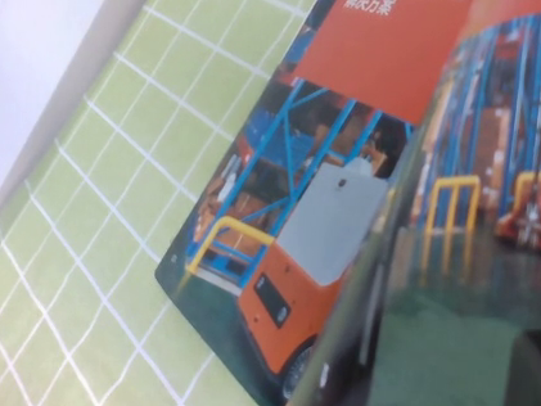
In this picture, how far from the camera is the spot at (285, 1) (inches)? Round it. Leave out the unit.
16
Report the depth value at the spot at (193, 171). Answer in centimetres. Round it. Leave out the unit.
42
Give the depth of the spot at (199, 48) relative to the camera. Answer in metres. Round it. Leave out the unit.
0.46
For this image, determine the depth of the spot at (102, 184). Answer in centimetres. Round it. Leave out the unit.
49
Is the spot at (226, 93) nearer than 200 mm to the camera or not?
No
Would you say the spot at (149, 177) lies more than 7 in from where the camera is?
Yes
